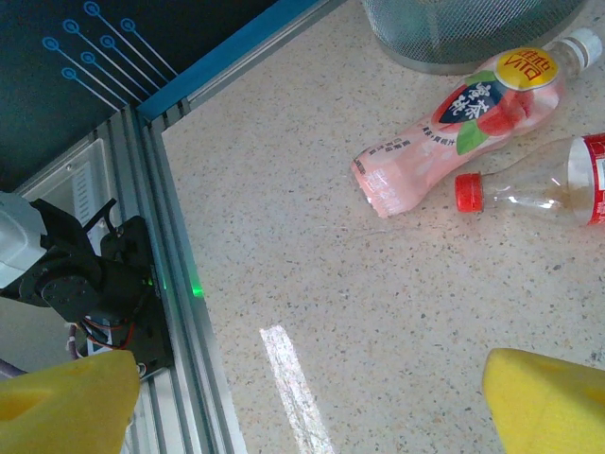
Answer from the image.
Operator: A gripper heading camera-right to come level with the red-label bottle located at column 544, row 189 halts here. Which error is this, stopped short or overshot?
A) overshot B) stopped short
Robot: B
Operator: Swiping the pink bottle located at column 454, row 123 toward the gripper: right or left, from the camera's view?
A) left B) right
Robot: A
